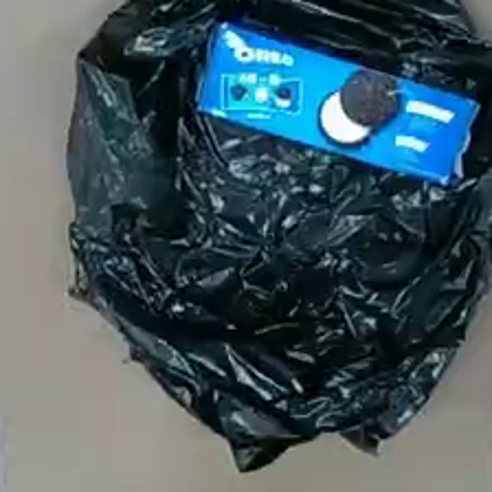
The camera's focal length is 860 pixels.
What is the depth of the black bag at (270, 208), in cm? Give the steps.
Real span: about 33.1 cm
Edges: (128, 345), (469, 18)
Span in the image = sqrt((469 - 128)^2 + (345 - 18)^2) = 472 px
Distance = focal length * real span / span in the image = 860 * 33.1 / 472 = 60.3 cm
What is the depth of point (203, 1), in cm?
56.8
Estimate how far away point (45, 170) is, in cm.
63.7
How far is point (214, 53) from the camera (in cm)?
56.0
